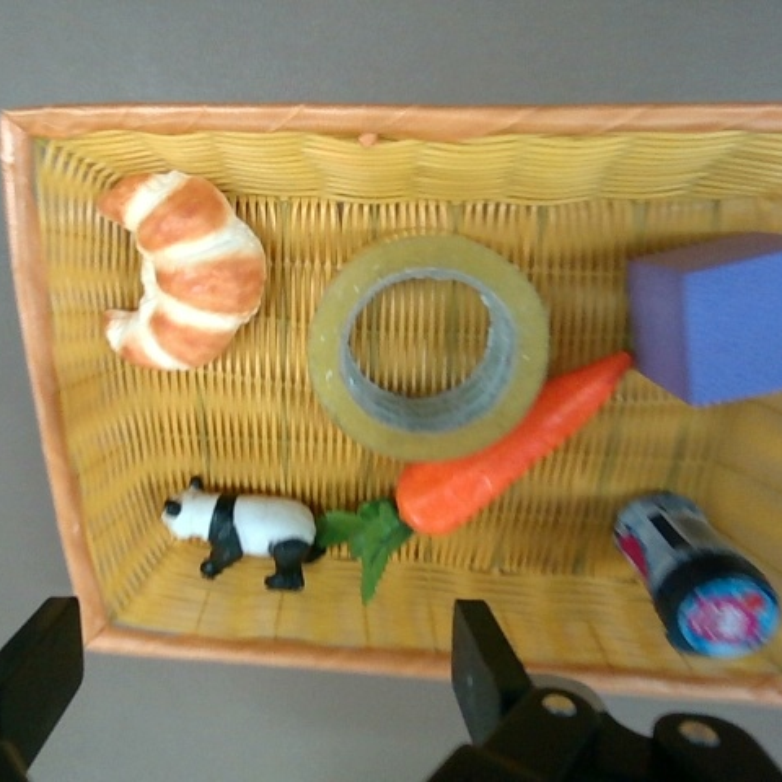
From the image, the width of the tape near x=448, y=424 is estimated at 11 cm.
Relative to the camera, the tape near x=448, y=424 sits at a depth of 32 cm.
